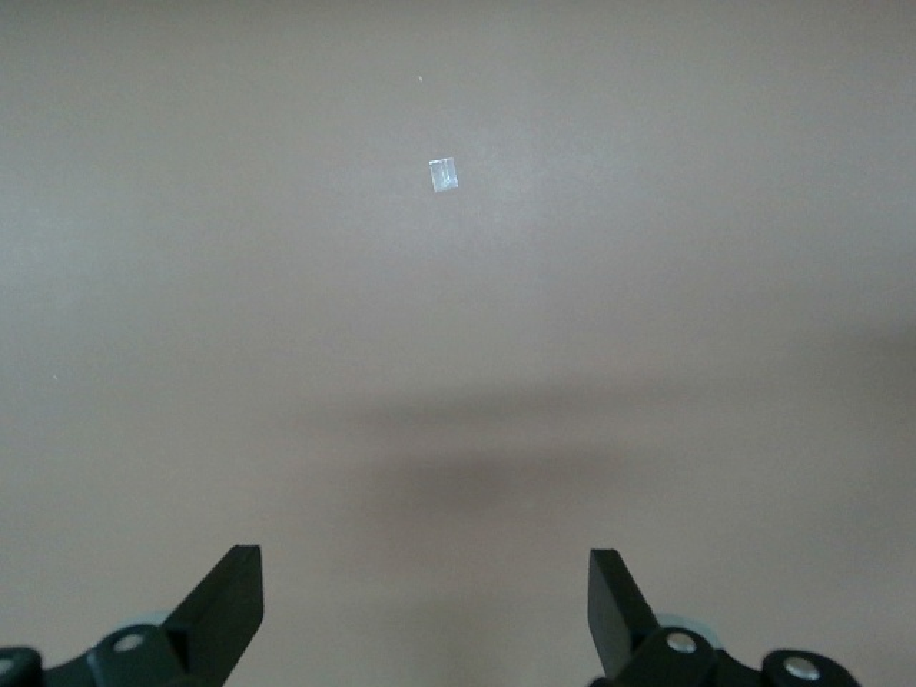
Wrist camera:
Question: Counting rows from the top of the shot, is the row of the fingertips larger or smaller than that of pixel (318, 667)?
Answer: smaller

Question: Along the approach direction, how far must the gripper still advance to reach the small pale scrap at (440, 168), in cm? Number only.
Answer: 39.9

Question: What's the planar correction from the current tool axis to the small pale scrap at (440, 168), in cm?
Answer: 1.2 to the left, then 20.6 up

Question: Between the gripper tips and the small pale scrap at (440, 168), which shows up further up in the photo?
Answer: the small pale scrap at (440, 168)

